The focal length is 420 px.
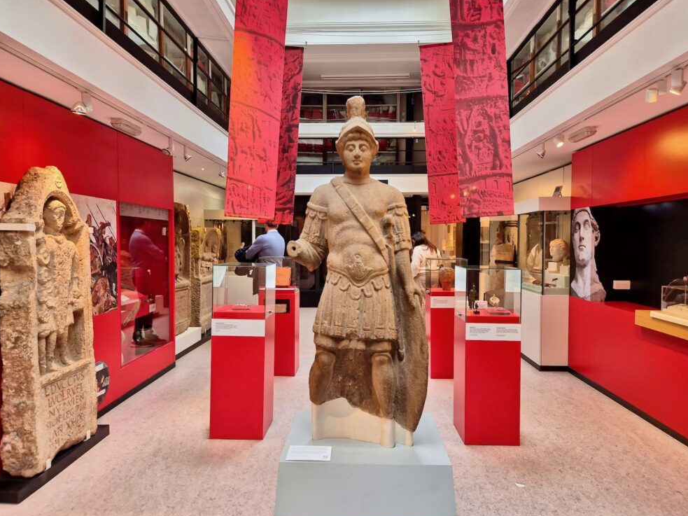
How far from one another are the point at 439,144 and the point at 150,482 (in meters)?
4.93

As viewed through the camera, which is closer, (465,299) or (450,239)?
(465,299)

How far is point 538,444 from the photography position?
148 inches

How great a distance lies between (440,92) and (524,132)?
4.75ft

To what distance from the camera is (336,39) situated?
8.75 m

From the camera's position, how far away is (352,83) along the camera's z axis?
11151mm

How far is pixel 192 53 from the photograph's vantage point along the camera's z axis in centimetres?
711

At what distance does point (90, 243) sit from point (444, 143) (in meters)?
4.40

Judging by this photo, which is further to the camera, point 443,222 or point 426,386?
point 443,222

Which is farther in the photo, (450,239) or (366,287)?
(450,239)

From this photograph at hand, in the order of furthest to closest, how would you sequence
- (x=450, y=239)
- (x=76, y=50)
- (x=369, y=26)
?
(x=450, y=239)
(x=369, y=26)
(x=76, y=50)

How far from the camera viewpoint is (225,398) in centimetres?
384

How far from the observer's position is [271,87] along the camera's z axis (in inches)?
152

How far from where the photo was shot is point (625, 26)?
3.66 meters

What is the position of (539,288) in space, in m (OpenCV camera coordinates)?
(2.92, 0.46, 6.20)

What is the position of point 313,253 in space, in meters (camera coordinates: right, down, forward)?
(-0.20, -0.03, 2.78)

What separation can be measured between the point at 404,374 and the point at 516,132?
198 inches

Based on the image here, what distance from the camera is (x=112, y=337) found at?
4581 millimetres

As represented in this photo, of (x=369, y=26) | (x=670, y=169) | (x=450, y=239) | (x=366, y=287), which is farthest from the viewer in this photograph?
(x=450, y=239)

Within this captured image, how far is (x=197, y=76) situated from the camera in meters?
7.52

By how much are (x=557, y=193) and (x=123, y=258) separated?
255 inches

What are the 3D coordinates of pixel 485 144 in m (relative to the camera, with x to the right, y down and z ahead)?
(1.26, -1.01, 3.70)

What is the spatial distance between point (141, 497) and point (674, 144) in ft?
18.2
